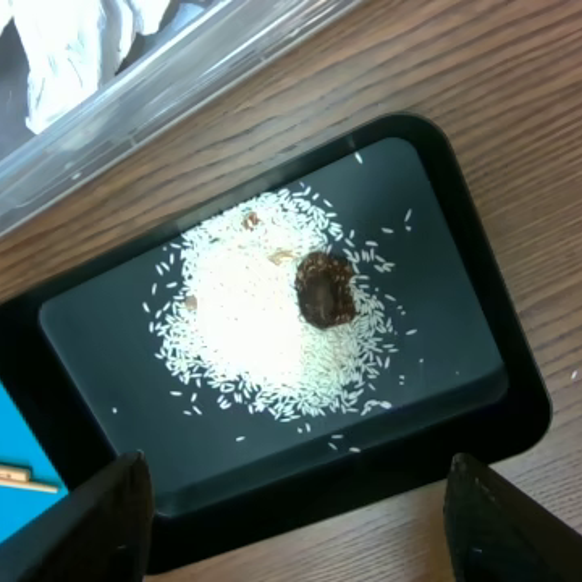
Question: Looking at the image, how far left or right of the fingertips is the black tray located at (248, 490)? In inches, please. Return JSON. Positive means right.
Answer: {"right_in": -1.3}

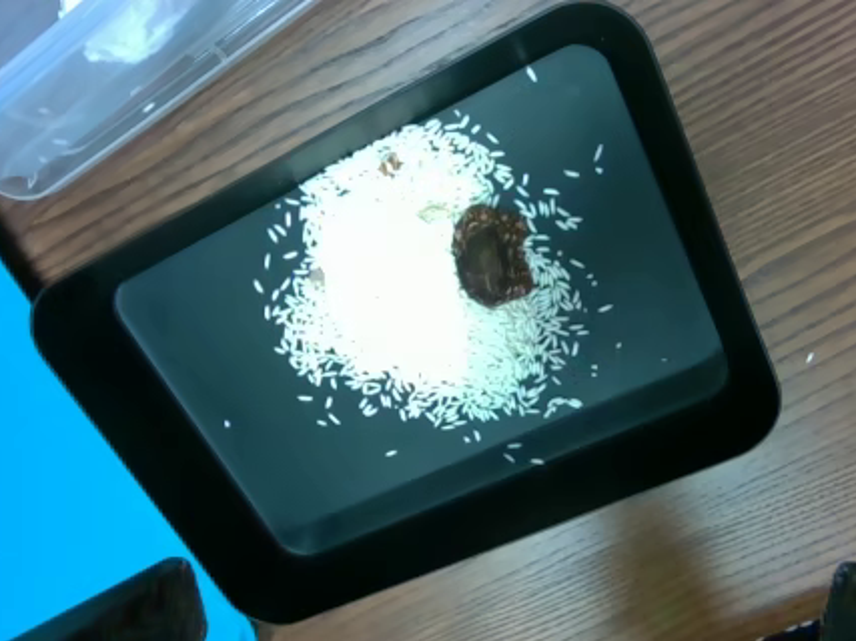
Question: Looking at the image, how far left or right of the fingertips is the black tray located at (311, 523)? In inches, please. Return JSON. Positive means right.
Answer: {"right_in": -4.2}

